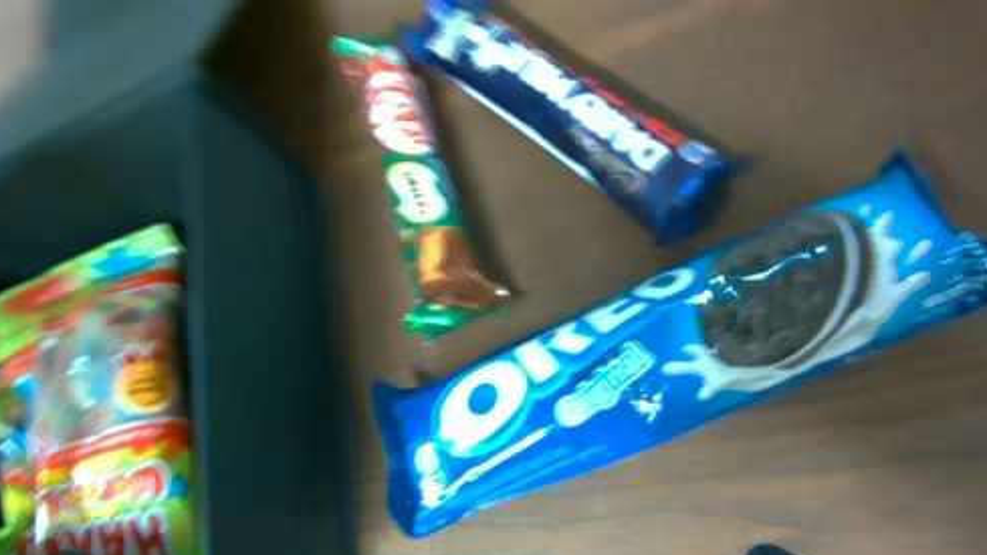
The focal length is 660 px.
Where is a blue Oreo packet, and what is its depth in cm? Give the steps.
Position in the image: (854, 273)
Opposite edges: (387, 451), (957, 230)
Span in pixels = sqrt((957 - 387)**2 + (451 - 230)**2) = 611 px
Physical span ~ 16.5 cm
Depth = focal length * physical span / span in pixels = 660 * 16.5 / 611 = 17.8 cm
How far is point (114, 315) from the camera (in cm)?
29.9
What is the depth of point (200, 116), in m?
0.231
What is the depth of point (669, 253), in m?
0.227
